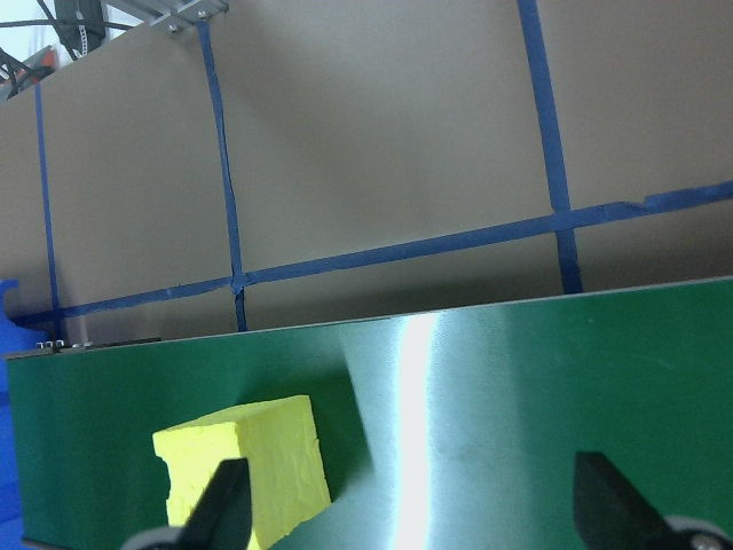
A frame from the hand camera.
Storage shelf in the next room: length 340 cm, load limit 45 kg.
Let me check the distance from the surface at (92, 393) to the yellow block near (283, 468). Answer in a sentence.
Answer:
A straight line from the surface at (92, 393) to the yellow block near (283, 468) would be 20 centimeters long.
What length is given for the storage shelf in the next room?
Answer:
The storage shelf's length is given as 340 cm.
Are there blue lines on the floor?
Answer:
Yes, there are blue lines.
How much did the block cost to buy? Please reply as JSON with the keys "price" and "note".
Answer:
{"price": null, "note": "The photo can't show what the block cost."}
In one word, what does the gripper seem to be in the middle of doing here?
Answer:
Picking
